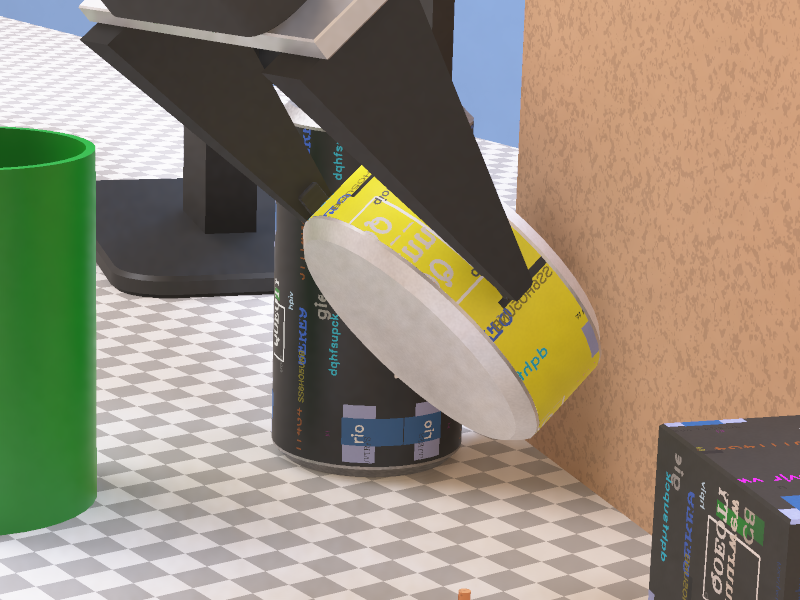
Of the point at (x=195, y=177) and the can near (x=452, y=312), the one with the larger depth is the point at (x=195, y=177).
The camera sees the point at (x=236, y=105) at a depth of 607 millimeters.
Weighing the point at (x=627, y=314) against the point at (x=534, y=318) for camera distance, the nearer is the point at (x=534, y=318).
In this image, the depth of the point at (x=319, y=313) is roughly 722 millimeters.
Relative to the camera, the point at (x=142, y=441) sits at a depth of 766 millimeters.
In this image, the depth of the point at (x=216, y=358) is roughly 871 millimeters.
The segment joining the point at (x=216, y=358) and the can near (x=452, y=312) has a length of 325 millimeters.
